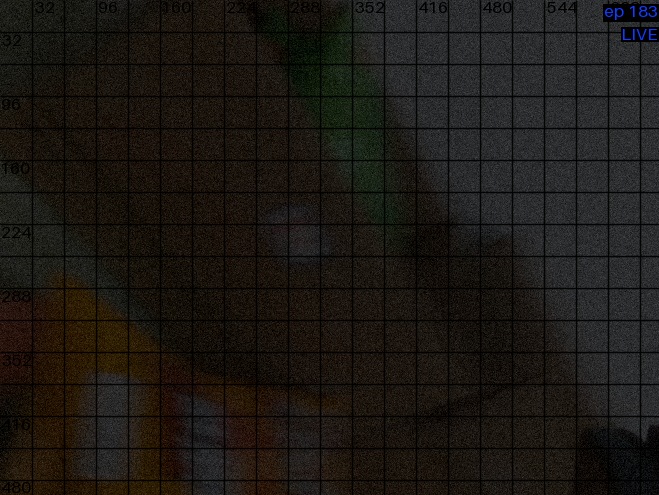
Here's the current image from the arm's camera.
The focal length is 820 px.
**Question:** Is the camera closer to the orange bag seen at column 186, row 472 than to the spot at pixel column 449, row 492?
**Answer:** Yes.

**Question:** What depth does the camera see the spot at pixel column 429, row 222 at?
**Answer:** 28.2 in.

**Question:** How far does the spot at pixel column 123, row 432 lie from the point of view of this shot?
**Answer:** 12.4 in.

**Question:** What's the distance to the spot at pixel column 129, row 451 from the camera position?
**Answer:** 12.4 in.

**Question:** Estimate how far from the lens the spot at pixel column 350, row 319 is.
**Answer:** 19.3 in.

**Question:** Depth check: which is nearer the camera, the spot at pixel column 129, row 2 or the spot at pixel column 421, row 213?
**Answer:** The spot at pixel column 129, row 2.

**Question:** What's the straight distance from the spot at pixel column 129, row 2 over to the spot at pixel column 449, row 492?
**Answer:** 16.1 in.

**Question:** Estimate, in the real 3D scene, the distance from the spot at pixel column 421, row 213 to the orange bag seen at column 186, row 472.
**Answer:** 16.4 in.

